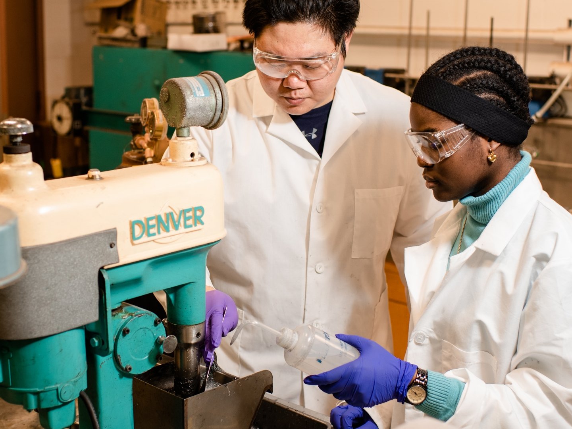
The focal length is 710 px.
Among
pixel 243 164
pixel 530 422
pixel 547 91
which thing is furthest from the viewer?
pixel 547 91

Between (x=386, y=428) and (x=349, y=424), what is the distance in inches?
11.5

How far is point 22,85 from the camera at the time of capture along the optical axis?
5.49 m

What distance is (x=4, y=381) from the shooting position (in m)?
0.91

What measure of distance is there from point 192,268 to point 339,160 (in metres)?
0.70

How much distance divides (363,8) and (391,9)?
163mm

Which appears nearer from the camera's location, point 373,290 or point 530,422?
point 530,422

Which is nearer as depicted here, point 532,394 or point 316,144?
point 532,394

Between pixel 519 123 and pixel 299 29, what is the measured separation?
20.0 inches

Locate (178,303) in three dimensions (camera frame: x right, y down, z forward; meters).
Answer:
(-0.17, 0.14, 1.12)

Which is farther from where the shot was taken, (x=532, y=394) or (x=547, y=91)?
(x=547, y=91)

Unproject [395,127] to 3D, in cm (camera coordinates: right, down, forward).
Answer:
(27, -21, 177)

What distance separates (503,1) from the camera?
3532mm

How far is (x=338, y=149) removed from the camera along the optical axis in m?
1.72

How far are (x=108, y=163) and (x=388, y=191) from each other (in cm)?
301

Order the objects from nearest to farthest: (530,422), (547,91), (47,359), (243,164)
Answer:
(47,359), (530,422), (243,164), (547,91)

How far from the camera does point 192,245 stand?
107 cm

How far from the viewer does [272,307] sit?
171cm

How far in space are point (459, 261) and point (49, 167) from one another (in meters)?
4.04

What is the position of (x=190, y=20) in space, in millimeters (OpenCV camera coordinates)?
(-685, -1390, 5018)

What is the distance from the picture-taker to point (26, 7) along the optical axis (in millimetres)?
5366

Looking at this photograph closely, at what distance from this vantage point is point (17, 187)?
0.87 meters

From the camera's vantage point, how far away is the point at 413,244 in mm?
1790
